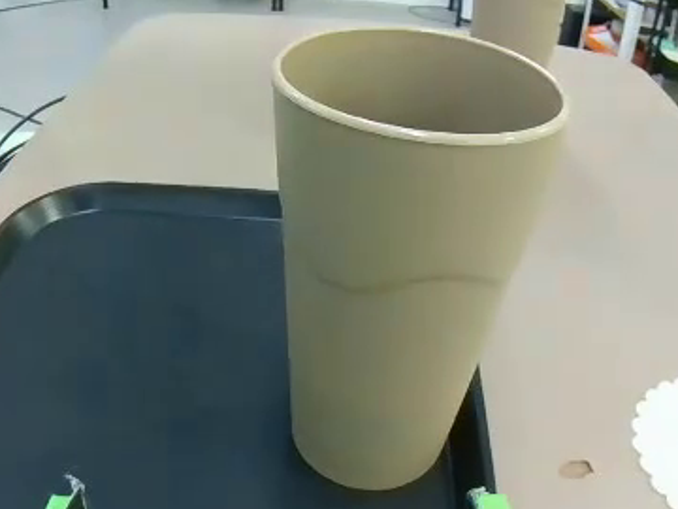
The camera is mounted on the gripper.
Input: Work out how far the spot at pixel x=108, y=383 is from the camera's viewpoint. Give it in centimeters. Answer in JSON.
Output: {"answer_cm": 29.0}
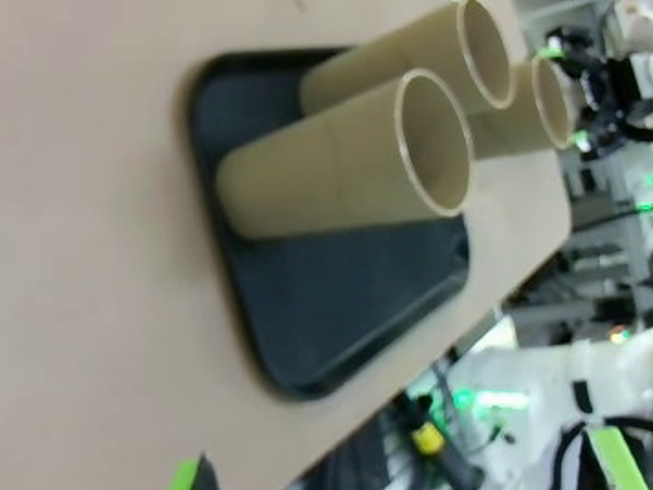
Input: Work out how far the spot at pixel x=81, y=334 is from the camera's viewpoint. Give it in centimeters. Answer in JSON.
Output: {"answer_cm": 35.6}
